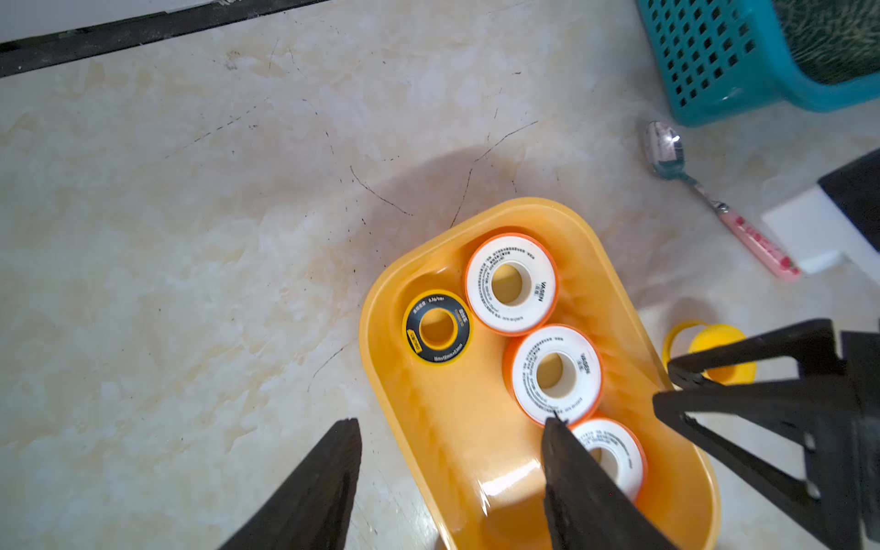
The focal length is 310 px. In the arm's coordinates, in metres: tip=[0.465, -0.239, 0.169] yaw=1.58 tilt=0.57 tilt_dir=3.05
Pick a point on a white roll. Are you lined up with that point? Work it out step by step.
White roll: pixel (514, 250)
Going straight down, the gripper lands at: (431, 359)
Gap right in the picture: about 0.062 m
Gap up in the picture: about 0.074 m
Picture right, in the arm's axes = (cos(yaw), sin(yaw)) = (cos(1.58), sin(1.58)) = (-0.009, 1.000)
Picture up, in the arm's axes = (-sin(yaw), cos(yaw)) = (-1.000, -0.009)
Move = gap right * picture right + gap up * picture up = 0.062 * (-0.009, 1.000) + 0.074 * (-1.000, -0.009) = (-0.075, 0.061) m
Target = tip + move = (0.465, -0.239) + (-0.075, 0.061) = (0.390, -0.178) m
Length of the move = sqrt((-0.075)^2 + 0.061^2) = 0.097 m
Lined up (within 0.02 m)? 0.097 >= 0.02, so no
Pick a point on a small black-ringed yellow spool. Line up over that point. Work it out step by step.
Small black-ringed yellow spool: pixel (438, 316)
Going straight down, the gripper lands at: (431, 359)
Gap right in the picture: about 0.005 m
Gap up in the picture: about 0.029 m
Picture right, in the arm's axes = (cos(yaw), sin(yaw)) = (cos(1.58), sin(1.58)) = (-0.009, 1.000)
Picture up, in the arm's axes = (-sin(yaw), cos(yaw)) = (-1.000, -0.009)
Move = gap right * picture right + gap up * picture up = 0.005 * (-0.009, 1.000) + 0.029 * (-1.000, -0.009) = (-0.029, 0.005) m
Target = tip + move = (0.465, -0.239) + (-0.029, 0.005) = (0.436, -0.234) m
Length of the move = sqrt((-0.029)^2 + 0.005^2) = 0.029 m
Lined up to begin with (within 0.02 m)? 0.029 >= 0.02, so no
